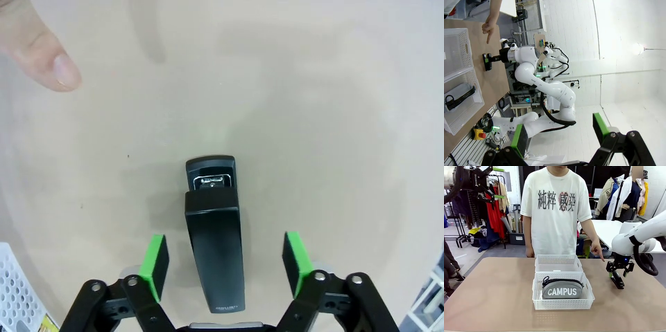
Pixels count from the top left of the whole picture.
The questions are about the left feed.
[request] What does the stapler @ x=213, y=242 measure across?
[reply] Approx. 1.0 in
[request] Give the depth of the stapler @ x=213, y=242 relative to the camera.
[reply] Approx. 5.1 in
